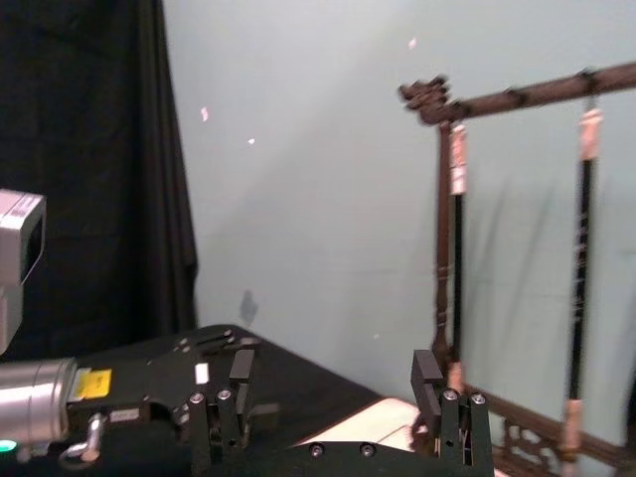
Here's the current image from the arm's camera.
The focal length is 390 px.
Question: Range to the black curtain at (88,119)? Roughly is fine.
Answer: 84 cm.

